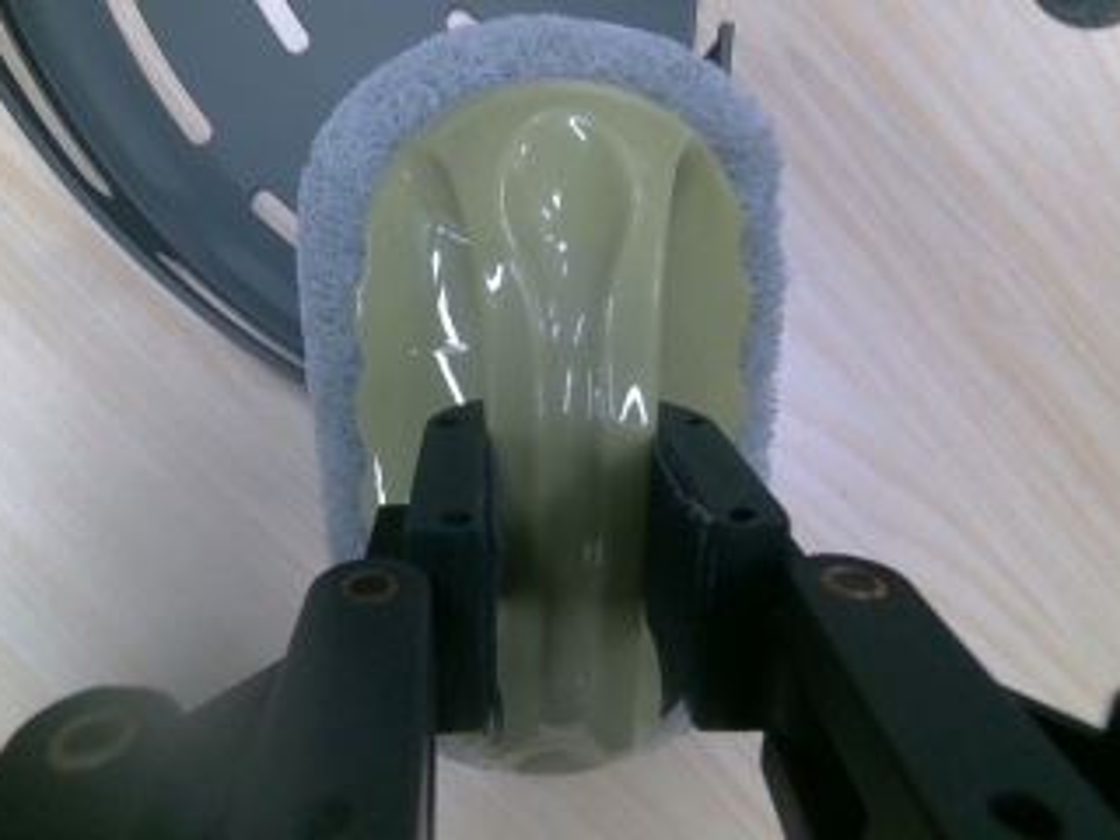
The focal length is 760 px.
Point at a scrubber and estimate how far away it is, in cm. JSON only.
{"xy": [540, 271], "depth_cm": 9.3}
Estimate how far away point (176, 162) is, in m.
0.23
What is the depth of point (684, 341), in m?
0.12
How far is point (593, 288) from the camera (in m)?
0.09
